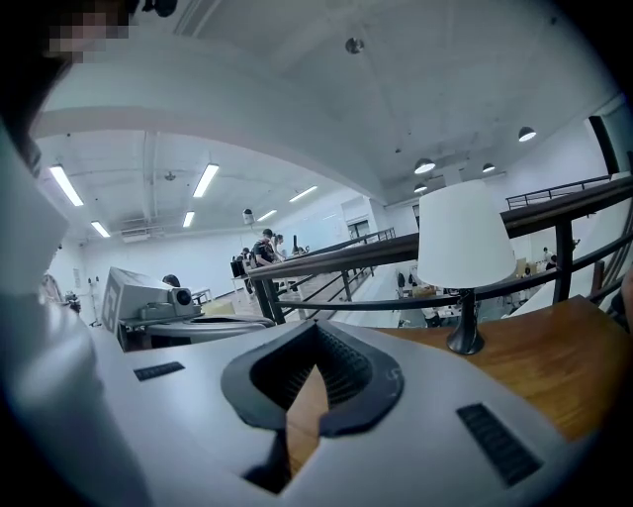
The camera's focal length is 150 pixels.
> Which one is more in the foreground, the spot at pixel (258, 291) or the spot at pixel (272, 145)?
The spot at pixel (258, 291)
> Which one is more in the foreground, the spot at pixel (432, 152) or the spot at pixel (330, 176)?
The spot at pixel (330, 176)
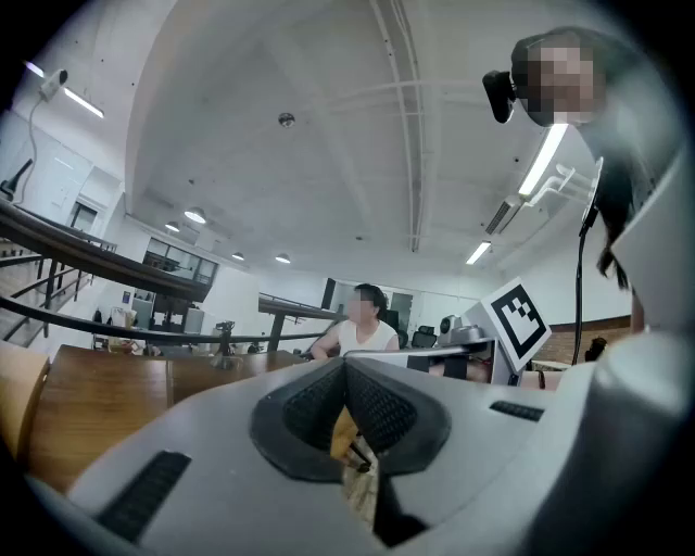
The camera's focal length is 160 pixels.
> Which one is more in the foreground, the spot at pixel (303, 174) or the spot at pixel (468, 268)?
The spot at pixel (303, 174)
> Which one is more in the foreground, the spot at pixel (388, 243) or the spot at pixel (440, 164)?
The spot at pixel (440, 164)
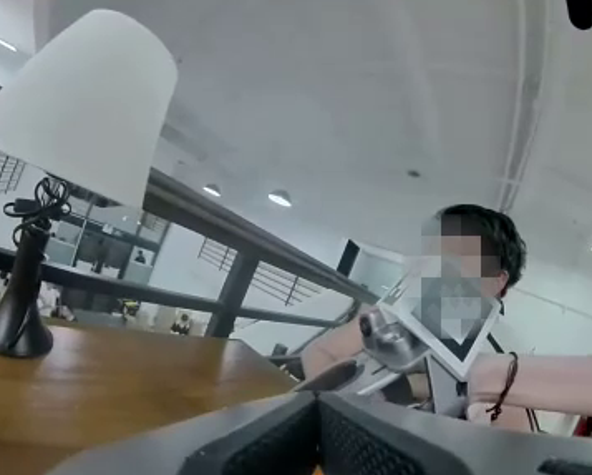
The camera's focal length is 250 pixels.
> Which one is more in the foreground, the spot at pixel (242, 125) or the spot at pixel (441, 95)?
The spot at pixel (441, 95)
> Which one is more in the foreground, the spot at pixel (108, 308) or the spot at pixel (446, 362)?
The spot at pixel (446, 362)
